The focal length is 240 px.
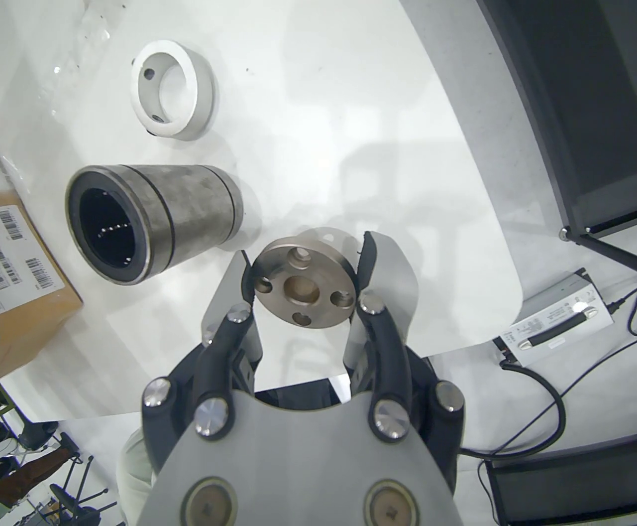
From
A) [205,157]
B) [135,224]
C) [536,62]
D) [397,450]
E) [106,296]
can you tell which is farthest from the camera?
[536,62]

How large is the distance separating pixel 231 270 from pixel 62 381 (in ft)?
1.515

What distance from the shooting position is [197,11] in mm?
120

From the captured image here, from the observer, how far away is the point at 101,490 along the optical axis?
236.9cm

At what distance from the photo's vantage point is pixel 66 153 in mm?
185

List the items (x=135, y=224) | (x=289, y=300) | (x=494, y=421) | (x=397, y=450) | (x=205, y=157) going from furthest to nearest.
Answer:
1. (x=494, y=421)
2. (x=205, y=157)
3. (x=289, y=300)
4. (x=135, y=224)
5. (x=397, y=450)

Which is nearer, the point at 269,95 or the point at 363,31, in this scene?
the point at 363,31

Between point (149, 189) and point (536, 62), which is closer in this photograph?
point (149, 189)

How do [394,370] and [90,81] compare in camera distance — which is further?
[90,81]

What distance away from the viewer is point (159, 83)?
0.461 ft

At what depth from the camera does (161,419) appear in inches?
2.44

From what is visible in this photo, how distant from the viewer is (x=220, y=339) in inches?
3.08

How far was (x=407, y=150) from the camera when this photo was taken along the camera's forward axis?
0.113 m

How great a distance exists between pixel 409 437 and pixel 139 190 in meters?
0.120

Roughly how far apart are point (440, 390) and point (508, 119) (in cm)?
73.9

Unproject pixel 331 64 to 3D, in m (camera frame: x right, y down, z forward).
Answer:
(0.012, -0.091, 0.111)

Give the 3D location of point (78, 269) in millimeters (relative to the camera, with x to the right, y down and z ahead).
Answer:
(-229, 16, 229)

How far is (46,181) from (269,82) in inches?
9.34

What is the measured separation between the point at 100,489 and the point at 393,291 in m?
4.275

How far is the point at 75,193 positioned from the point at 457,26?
0.795 metres

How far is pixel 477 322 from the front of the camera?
0.129 meters

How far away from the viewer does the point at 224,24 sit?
0.119 meters

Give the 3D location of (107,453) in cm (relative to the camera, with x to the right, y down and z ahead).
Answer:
(-177.2, 178.3, 192.1)
